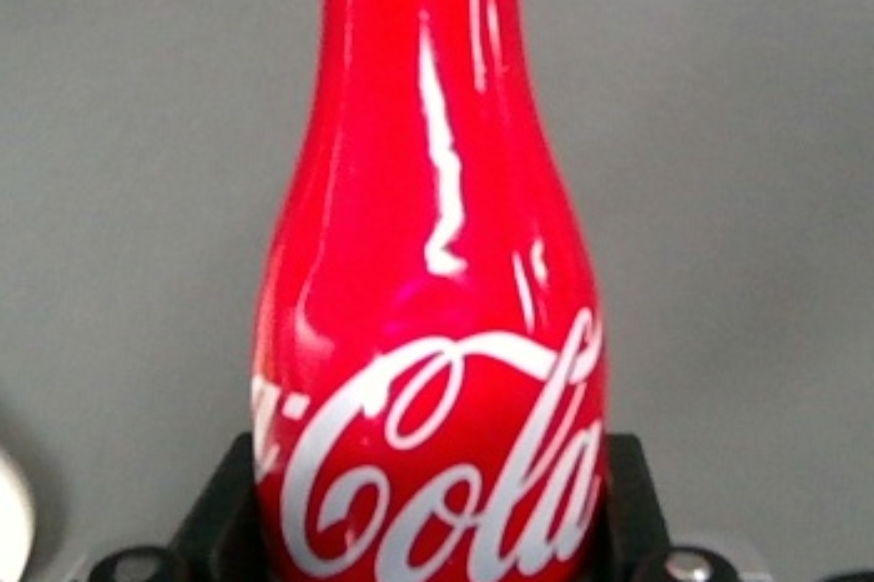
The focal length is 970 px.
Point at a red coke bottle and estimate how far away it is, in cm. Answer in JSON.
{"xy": [428, 348], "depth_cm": 11.8}
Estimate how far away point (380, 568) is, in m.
0.121
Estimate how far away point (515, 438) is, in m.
0.121
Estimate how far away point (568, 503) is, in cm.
12.6
